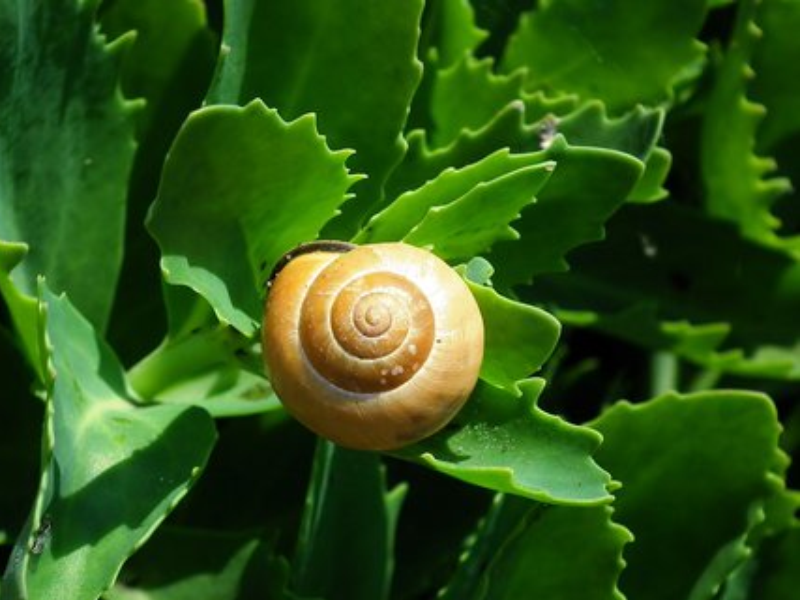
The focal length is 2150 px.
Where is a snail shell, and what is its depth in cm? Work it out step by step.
Location: (371, 342)
Endpoints: (266, 310), (476, 375)
Size in pixels = √((476 − 266)² + (375 − 310)²) = 220 px
Physical size ≈ 2.1 cm
Depth = focal length × physical size ÷ size in pixels = 2150 × 2.1 ÷ 220 = 20.5 cm
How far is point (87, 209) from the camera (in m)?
0.240
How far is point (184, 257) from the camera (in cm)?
21.6
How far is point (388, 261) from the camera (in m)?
0.206
